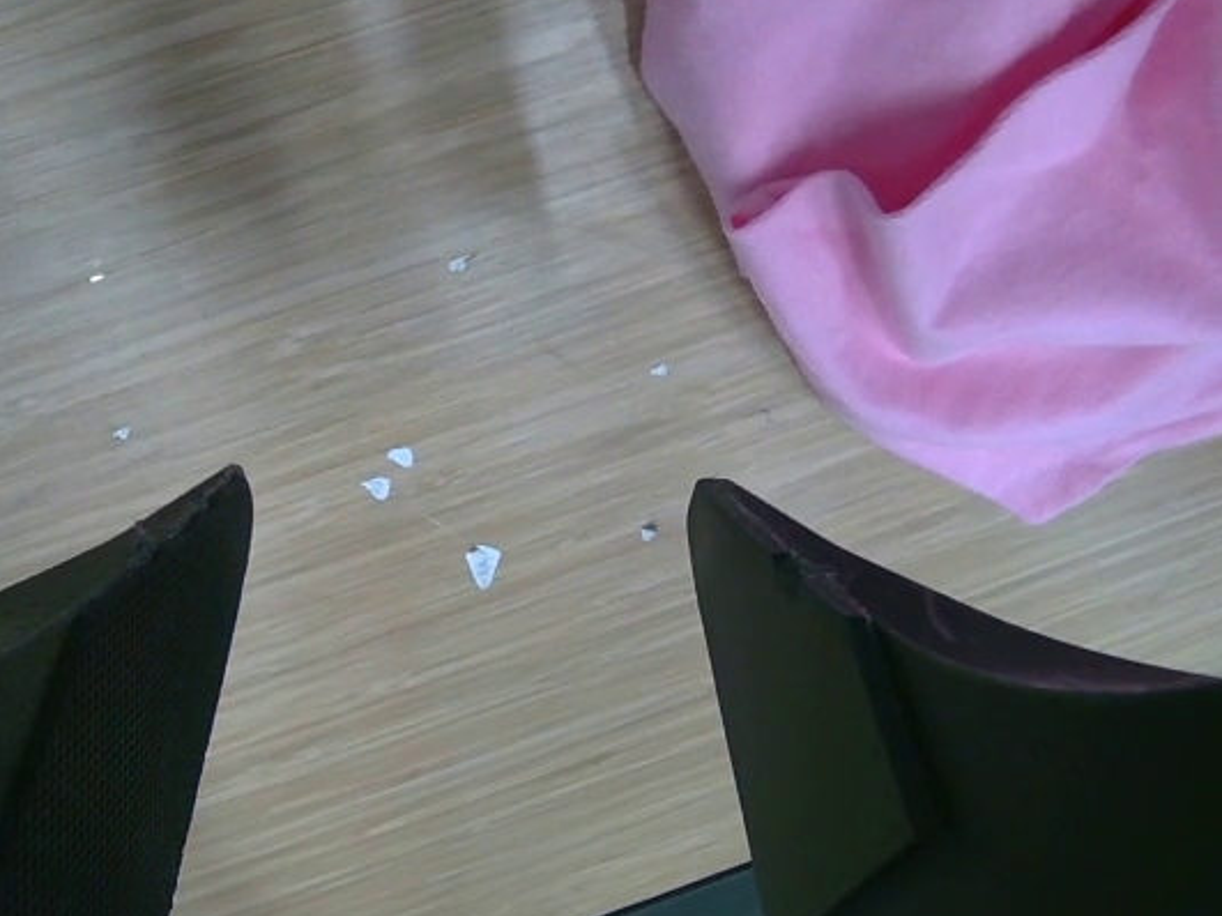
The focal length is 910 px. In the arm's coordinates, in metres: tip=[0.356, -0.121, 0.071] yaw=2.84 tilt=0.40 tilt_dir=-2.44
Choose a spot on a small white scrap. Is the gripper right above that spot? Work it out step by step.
Small white scrap: pixel (482, 558)
Going straight down, the gripper lands at: (419, 327)
Error right in the image ≈ 0.014 m
Error up in the image ≈ -0.073 m
Image right, in the arm's axes = (cos(yaw), sin(yaw)) = (cos(2.84), sin(2.84)) = (-0.955, 0.297)
Image up, in the arm's axes = (-sin(yaw), cos(yaw)) = (-0.297, -0.955)
Move = error right × image right + error up × image up = 0.014 × (-0.955, 0.297) + (-0.073) × (-0.297, -0.955) = (0.008, 0.074) m
Goal = tip + move = (0.356, -0.121) + (0.008, 0.074) = (0.364, -0.047) m
Length of the move = √(0.008² + 0.074²) = 0.074 m
Lined up (within 0.02 m)? 0.074 ≥ 0.02, so no
